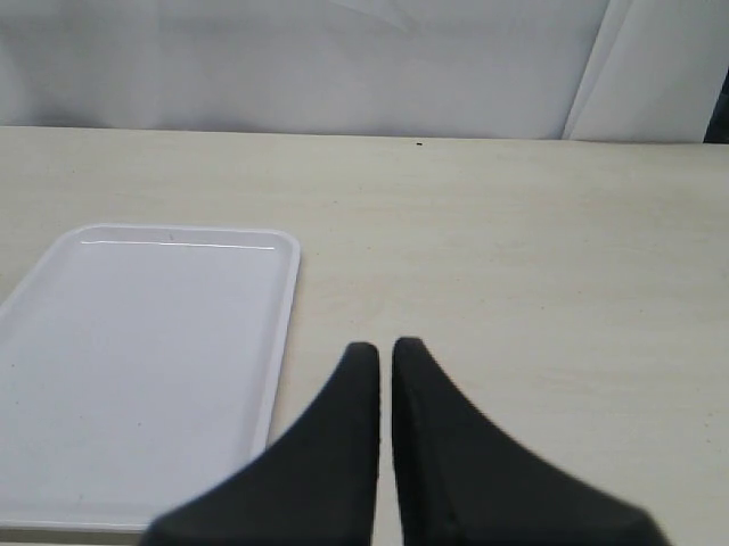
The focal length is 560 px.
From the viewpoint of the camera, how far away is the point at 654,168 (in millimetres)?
627

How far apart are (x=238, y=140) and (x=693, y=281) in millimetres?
477

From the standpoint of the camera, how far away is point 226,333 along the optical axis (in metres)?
0.38

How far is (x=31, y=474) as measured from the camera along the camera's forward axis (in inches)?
11.30

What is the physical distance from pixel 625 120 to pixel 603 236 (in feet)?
0.76

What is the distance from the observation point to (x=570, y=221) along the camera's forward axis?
0.53 metres

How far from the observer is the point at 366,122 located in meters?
0.67

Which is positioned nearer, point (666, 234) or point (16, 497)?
point (16, 497)

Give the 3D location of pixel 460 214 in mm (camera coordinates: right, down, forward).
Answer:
(92, -34, 530)

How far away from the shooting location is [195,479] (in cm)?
28.8

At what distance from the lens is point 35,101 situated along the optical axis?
659mm

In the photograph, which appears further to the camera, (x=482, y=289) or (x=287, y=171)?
(x=287, y=171)

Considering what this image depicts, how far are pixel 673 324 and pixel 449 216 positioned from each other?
204 millimetres

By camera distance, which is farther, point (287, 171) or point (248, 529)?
point (287, 171)

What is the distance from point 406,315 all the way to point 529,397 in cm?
10.2

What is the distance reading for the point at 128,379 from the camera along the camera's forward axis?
34.4 cm

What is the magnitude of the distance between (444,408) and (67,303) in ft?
1.27

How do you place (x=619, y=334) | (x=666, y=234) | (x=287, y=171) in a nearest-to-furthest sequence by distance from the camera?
(x=619, y=334) < (x=666, y=234) < (x=287, y=171)

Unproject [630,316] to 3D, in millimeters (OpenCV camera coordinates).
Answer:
(196, 49, 415)

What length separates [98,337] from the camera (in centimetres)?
37.4

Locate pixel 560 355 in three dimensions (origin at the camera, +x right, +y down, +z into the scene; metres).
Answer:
(0.133, 0.071, 0.378)

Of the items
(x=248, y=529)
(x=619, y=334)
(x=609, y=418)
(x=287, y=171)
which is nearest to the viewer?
(x=248, y=529)

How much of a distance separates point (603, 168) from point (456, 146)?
163 mm
